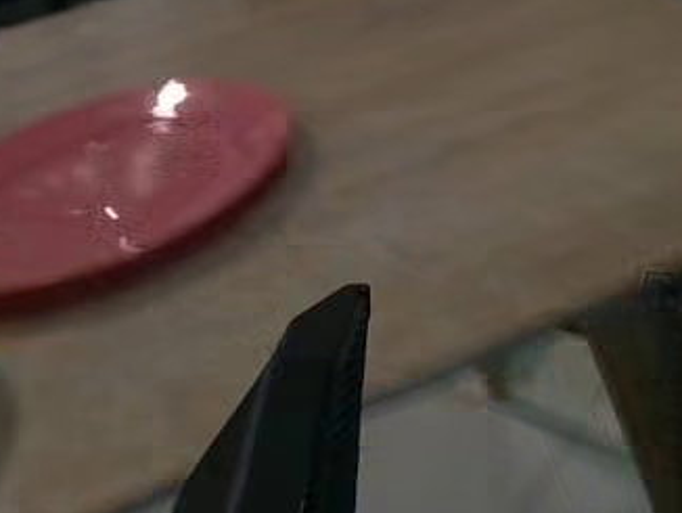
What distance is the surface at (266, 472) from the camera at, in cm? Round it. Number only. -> 7
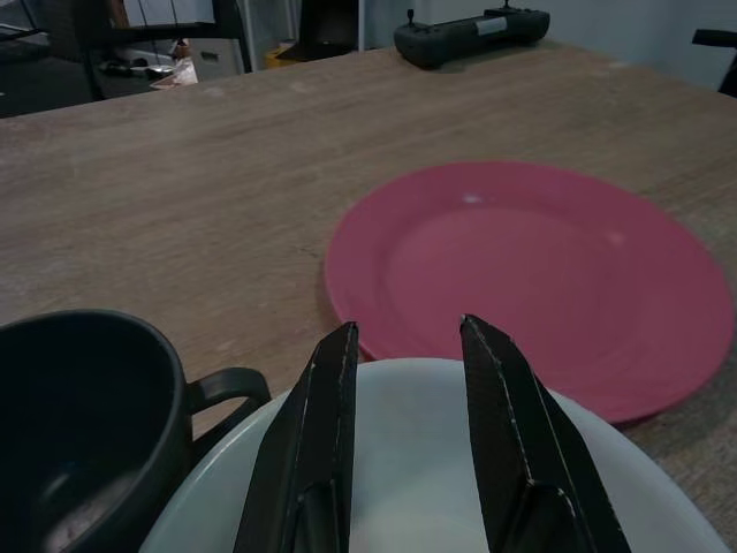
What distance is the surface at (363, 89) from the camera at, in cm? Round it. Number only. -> 52
